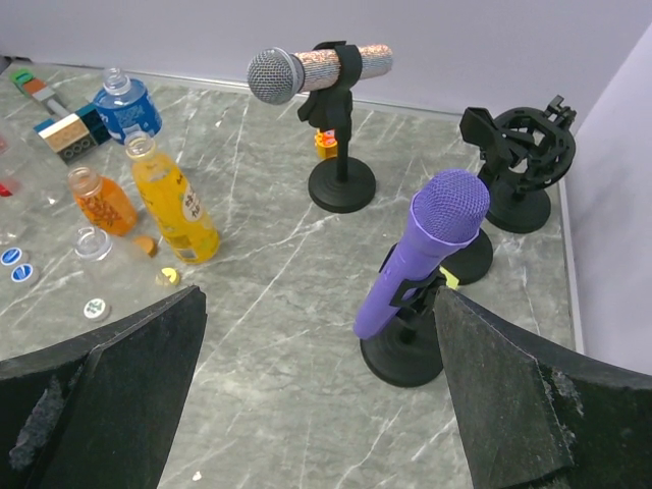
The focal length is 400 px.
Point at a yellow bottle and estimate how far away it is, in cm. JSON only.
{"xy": [170, 199], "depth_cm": 46.9}
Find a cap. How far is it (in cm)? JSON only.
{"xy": [23, 274], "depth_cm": 56.8}
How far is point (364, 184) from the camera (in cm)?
63.7
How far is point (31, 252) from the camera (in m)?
0.601
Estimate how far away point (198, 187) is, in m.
0.660
